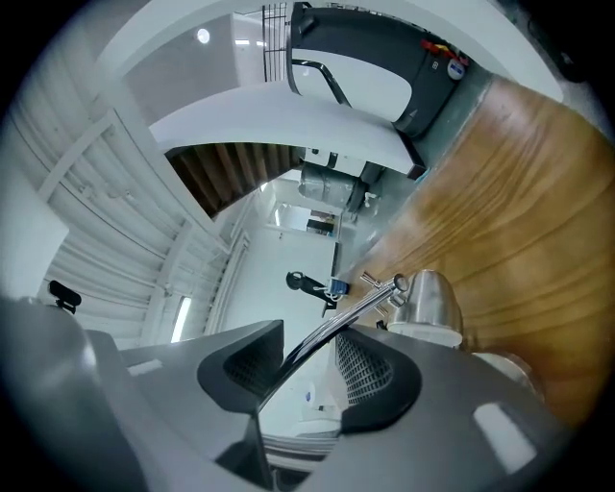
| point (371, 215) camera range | 166 centimeters |
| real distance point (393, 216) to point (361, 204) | 105 centimeters |
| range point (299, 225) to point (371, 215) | 239 centimeters |
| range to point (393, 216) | 114 centimeters |
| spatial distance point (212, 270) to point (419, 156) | 344 centimeters |
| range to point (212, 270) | 259 centimeters |
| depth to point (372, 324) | 36 centimeters |
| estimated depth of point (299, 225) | 382 centimeters |
